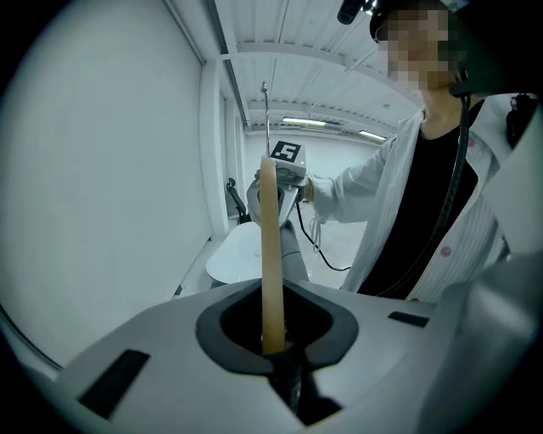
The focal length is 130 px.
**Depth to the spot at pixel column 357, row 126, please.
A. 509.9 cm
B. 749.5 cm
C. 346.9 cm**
C. 346.9 cm

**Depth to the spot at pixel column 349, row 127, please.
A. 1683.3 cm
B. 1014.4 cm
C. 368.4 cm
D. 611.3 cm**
C. 368.4 cm

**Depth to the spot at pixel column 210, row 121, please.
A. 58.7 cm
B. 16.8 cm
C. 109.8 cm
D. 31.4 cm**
C. 109.8 cm

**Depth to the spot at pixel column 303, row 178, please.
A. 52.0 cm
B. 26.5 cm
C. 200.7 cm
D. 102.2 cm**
B. 26.5 cm

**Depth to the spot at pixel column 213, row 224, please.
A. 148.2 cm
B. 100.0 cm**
A. 148.2 cm

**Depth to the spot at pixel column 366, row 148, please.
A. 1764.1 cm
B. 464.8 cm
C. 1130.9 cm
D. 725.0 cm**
B. 464.8 cm

